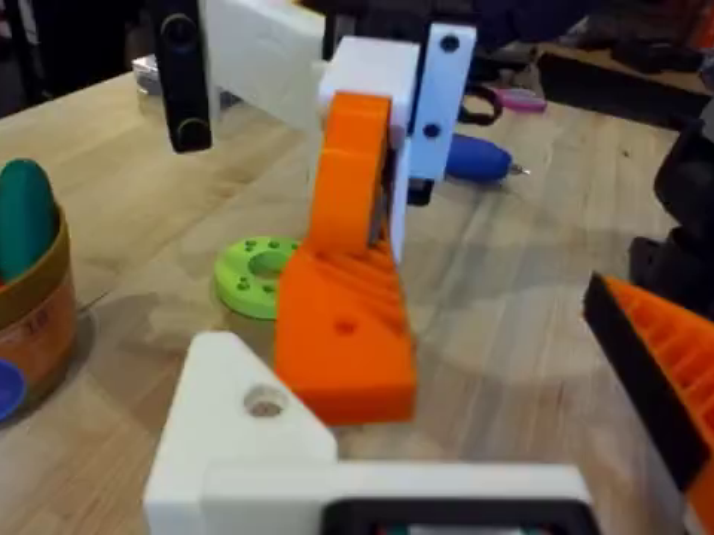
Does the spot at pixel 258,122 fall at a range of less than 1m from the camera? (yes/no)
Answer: yes
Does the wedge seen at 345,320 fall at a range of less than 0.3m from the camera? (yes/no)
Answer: yes
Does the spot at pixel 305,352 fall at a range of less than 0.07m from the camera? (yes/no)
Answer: no
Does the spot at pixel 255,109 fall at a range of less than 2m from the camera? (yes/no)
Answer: yes
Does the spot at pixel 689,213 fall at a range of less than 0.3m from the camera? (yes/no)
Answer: no
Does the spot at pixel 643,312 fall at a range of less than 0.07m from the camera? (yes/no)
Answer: no
